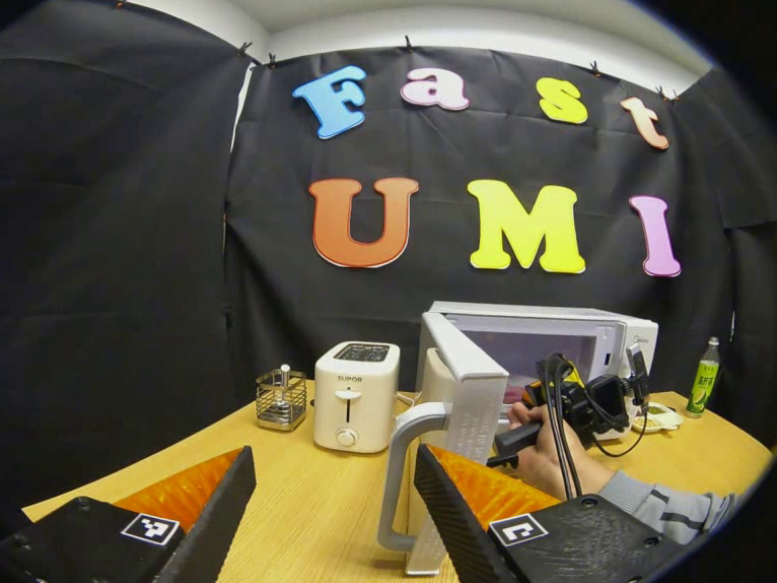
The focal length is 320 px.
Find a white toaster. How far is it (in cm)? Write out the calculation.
Location: (356, 370)
Edges: (315, 394), (396, 399)
Size in pixels = √((396 − 315)² + (399 − 394)²) = 81 px
True size ≈ 11.8 cm
Distance from the camera = focal length × true size / size in pixels = 320 × 11.8 / 81 = 46.6 cm
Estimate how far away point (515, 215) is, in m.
0.78
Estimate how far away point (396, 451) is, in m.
0.18
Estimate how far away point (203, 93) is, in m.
0.74
